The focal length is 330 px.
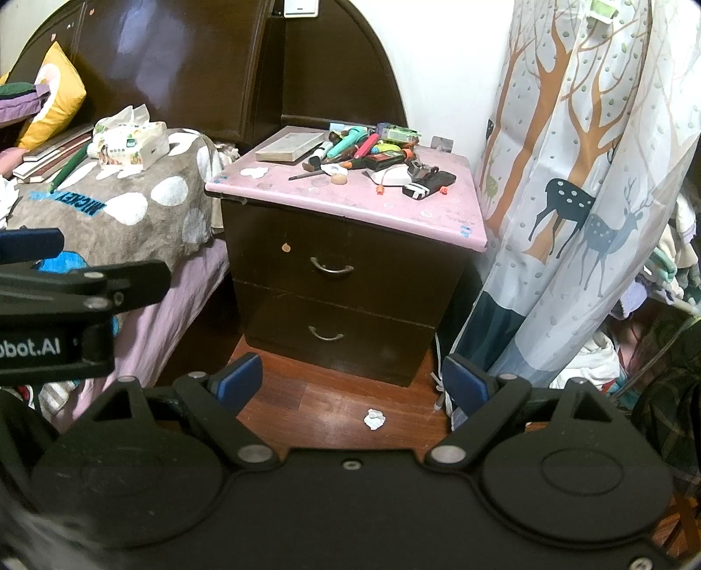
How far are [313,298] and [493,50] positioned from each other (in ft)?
2.294

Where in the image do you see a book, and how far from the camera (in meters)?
(289, 147), 0.577 meters

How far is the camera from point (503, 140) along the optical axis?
1.481ft

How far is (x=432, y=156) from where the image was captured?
705mm

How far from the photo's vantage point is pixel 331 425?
28.11 inches

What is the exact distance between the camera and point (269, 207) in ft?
1.684

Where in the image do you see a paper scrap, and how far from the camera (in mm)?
(374, 419), 727 mm

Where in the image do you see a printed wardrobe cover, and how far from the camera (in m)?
(578,197), 0.343 m

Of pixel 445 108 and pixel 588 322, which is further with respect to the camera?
pixel 445 108

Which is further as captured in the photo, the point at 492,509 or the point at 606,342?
the point at 606,342

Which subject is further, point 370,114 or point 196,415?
point 370,114

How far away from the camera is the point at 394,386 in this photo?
2.645 feet

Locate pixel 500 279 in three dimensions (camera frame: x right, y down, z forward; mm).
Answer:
(236, -14, 490)

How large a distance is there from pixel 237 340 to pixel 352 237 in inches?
19.80

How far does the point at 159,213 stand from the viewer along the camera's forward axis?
0.476 m

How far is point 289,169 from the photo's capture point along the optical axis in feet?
1.841

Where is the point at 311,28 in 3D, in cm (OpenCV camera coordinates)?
(-9.9, -60.1, 57.6)

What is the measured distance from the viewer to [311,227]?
0.523 m

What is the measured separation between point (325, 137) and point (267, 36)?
0.936ft

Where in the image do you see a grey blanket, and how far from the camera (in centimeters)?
(114, 211), 39.8 centimeters

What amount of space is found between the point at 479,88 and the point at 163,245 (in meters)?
0.755
